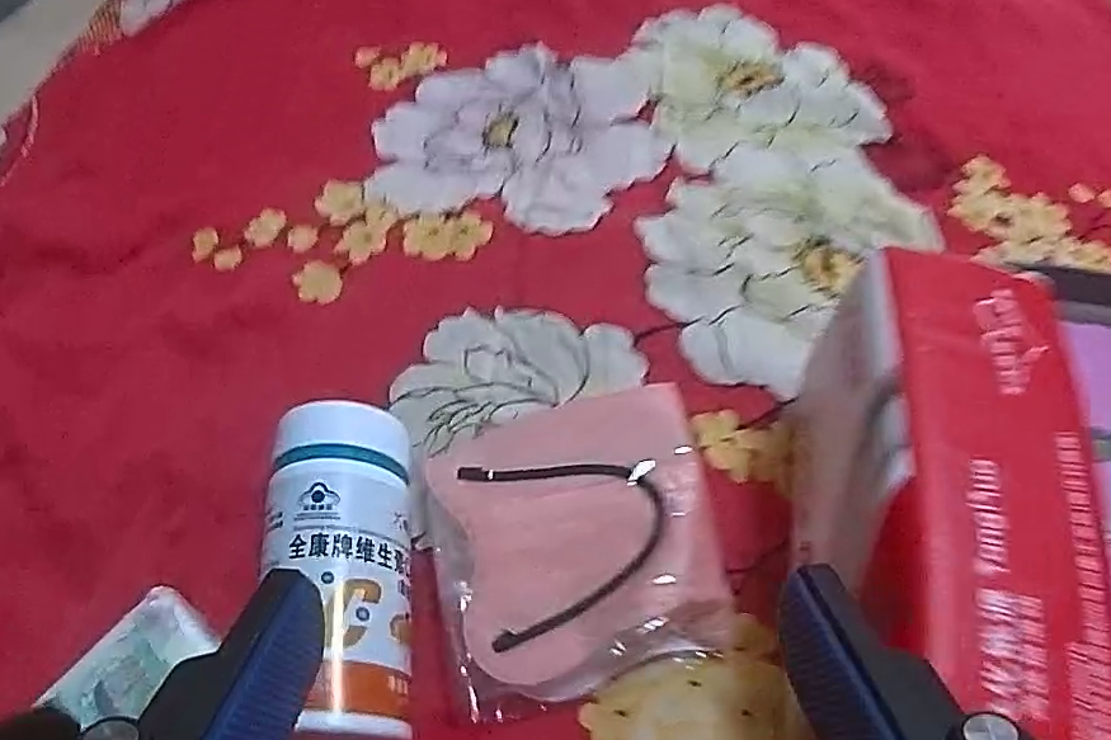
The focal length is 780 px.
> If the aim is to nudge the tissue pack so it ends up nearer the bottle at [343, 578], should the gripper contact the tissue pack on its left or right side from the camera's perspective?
left
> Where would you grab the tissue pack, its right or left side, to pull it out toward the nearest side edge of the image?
left
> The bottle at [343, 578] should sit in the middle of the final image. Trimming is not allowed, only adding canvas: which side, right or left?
left
